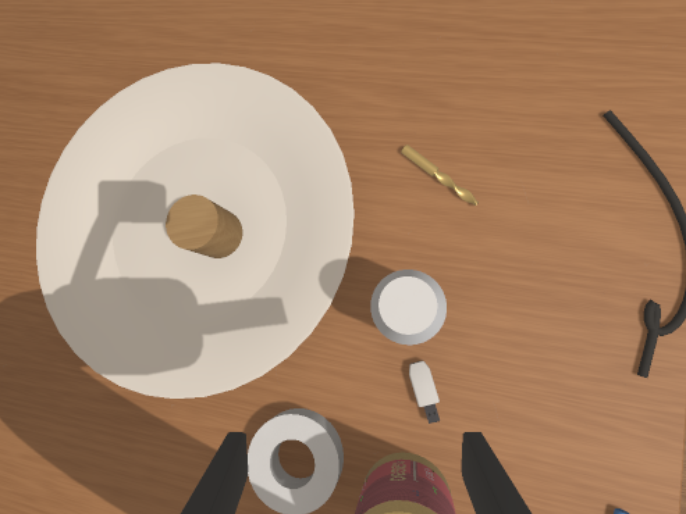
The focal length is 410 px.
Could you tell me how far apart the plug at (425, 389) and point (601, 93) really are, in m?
0.250 m
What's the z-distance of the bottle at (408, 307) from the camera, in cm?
21.0 cm
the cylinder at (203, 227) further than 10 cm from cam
Yes
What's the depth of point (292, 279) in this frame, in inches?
12.1 in
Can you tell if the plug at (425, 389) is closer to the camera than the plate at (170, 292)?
Yes
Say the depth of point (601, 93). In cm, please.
29.9 cm
